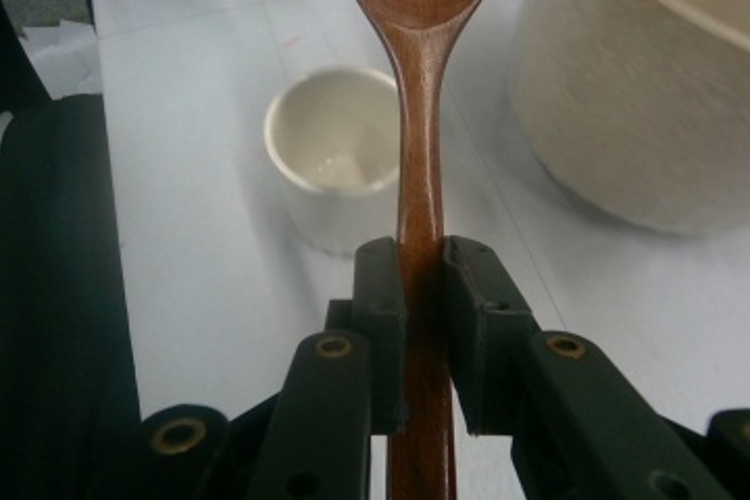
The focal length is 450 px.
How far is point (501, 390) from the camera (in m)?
0.07
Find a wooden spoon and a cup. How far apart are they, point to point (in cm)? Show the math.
Wooden spoon: pixel (419, 26), depth ~ 10.3 cm
Cup: pixel (334, 115), depth ~ 21.0 cm
Offset across the image ~ 3.2 cm
Depth offset = 21.0 - 10.3 = 10.7 cm
Distance = sqrt(offset across the image**2 + depth offset**2) = sqrt(3.2**2 + 10.7**2) = 11.2 cm
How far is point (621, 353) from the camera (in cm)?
21.6
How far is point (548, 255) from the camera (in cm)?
23.5
